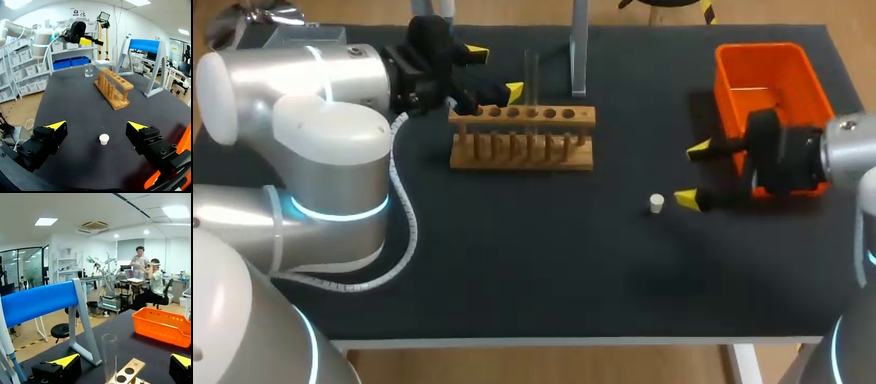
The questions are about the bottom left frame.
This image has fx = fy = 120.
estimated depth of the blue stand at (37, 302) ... 0.27m
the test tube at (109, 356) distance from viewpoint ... 0.16m
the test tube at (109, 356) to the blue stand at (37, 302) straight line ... 0.21m
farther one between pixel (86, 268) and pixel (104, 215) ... pixel (86, 268)
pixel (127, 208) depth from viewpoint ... 2.61m
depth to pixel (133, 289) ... 3.00m
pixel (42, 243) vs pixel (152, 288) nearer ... pixel (152, 288)
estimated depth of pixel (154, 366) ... 0.31m
